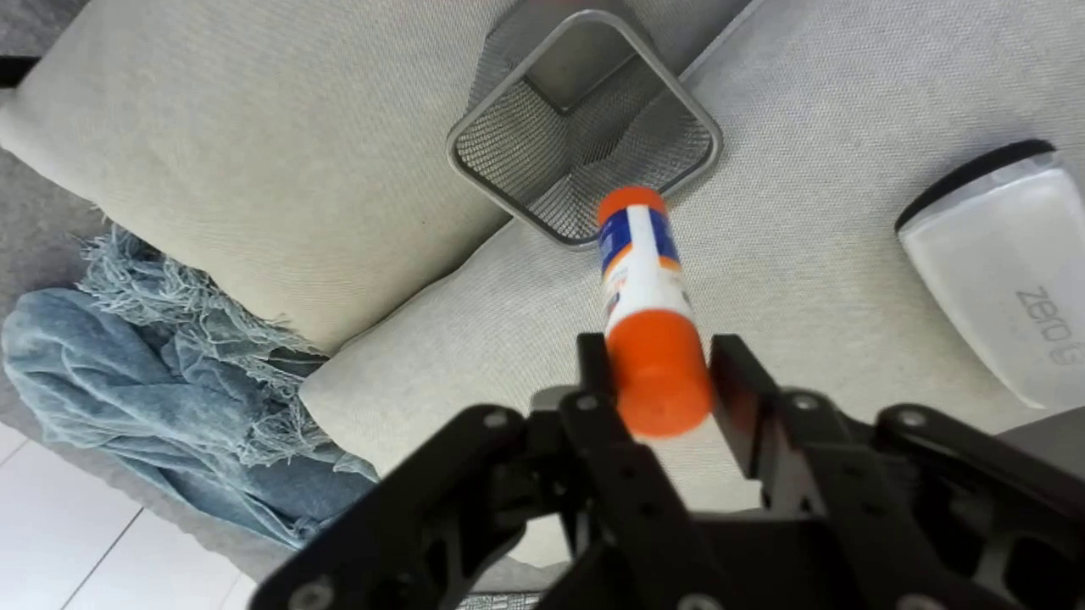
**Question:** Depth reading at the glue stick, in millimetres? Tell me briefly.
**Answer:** 187 mm, roughly.

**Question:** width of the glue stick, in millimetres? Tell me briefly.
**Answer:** 25 mm wide.

